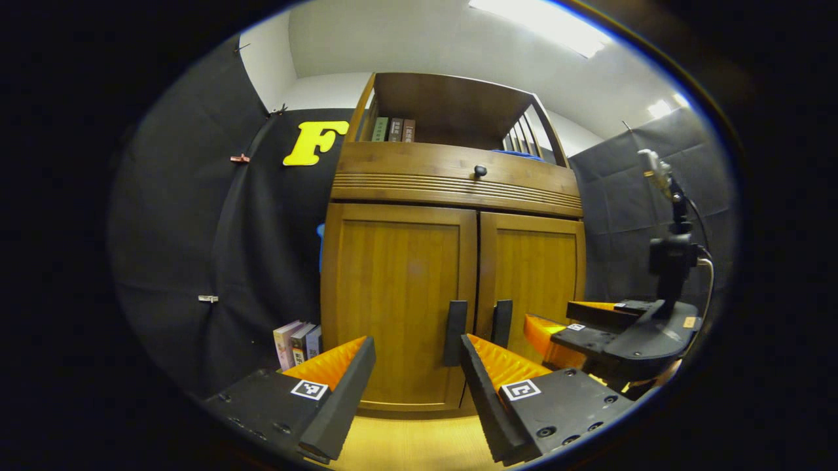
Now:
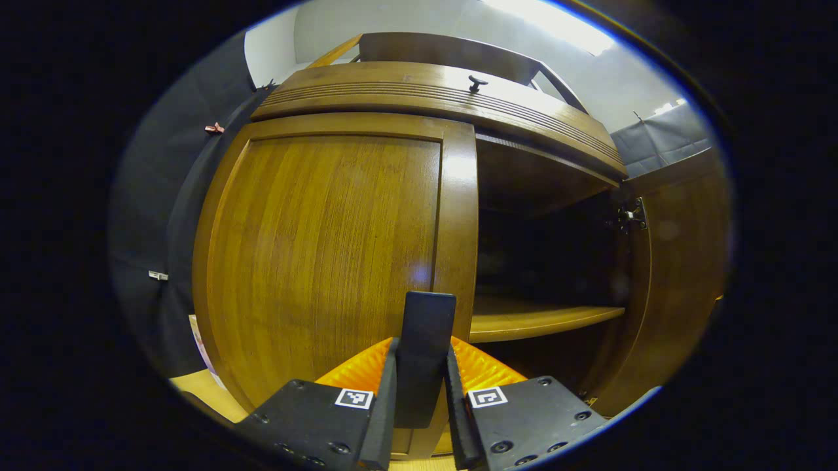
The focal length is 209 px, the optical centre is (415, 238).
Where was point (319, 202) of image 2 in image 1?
[403, 262]
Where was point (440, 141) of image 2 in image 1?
[458, 226]
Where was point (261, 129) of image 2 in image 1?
[348, 212]
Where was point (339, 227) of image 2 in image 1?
[415, 273]
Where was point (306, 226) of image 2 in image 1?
[399, 274]
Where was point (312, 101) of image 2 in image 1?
[379, 193]
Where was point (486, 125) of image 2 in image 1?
[485, 208]
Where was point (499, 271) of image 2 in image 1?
hidden
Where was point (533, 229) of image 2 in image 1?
hidden
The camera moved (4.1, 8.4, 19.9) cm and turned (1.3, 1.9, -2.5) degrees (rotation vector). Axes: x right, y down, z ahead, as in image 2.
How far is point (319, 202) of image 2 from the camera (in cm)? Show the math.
Match in image 1: (403, 262)
Lens distortion: too large to triangulate
Depth by eye ≈ 14.7 cm
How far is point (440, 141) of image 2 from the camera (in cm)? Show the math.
Match in image 1: (458, 226)
Lens distortion: too large to triangulate
Depth by eye ≈ 16.8 cm
